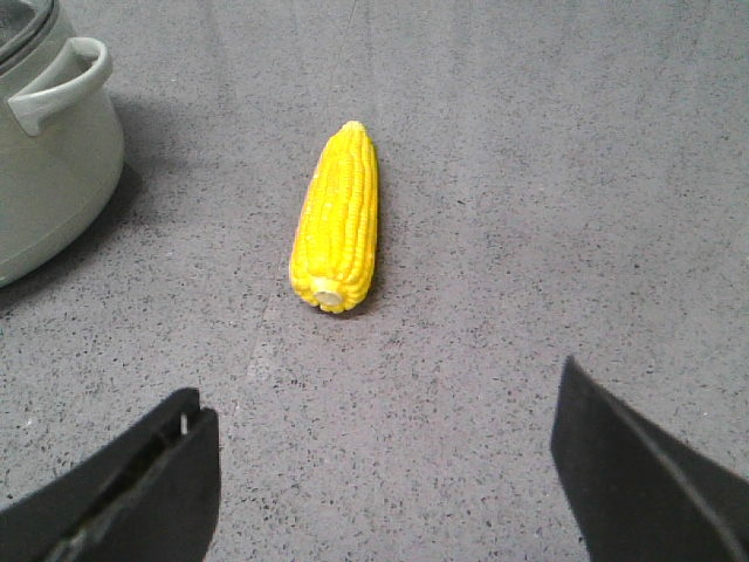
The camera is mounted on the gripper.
The lateral move that lines the hand up with the bright yellow husked corn cob at 331,264 is 27 millimetres left.
The bright yellow husked corn cob at 331,264 has a depth from the camera of 337 millimetres.
